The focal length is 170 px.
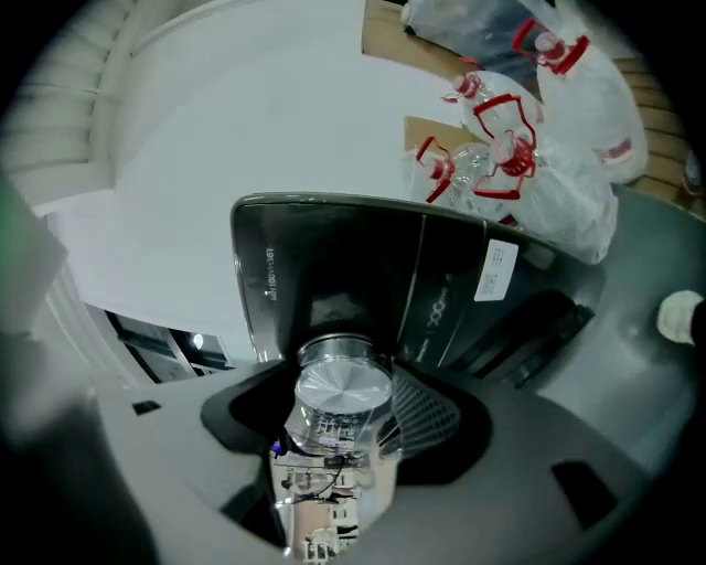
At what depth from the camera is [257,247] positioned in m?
0.07

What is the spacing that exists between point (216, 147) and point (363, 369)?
3.427ft

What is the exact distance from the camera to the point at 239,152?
58.2cm

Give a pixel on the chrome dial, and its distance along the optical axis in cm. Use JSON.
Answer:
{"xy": [345, 386], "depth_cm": 8.4}

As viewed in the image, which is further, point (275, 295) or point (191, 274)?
point (191, 274)

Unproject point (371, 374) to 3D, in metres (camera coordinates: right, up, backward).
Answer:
(0.014, -0.051, -0.083)

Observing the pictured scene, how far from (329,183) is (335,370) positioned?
31.22 inches

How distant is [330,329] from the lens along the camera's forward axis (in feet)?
0.31

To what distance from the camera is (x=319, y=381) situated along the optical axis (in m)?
0.08

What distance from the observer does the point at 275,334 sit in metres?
0.10

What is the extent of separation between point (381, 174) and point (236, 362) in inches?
94.80

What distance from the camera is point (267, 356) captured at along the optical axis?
0.10 meters

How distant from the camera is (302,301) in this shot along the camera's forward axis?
0.09 meters

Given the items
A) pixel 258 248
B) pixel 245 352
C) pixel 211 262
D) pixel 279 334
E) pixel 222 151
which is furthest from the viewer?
pixel 245 352

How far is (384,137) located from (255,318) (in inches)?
35.10

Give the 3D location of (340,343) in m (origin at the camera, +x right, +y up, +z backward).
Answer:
(-0.003, -0.036, -0.091)

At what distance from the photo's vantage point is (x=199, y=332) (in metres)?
1.03

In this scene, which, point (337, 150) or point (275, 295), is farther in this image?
point (337, 150)
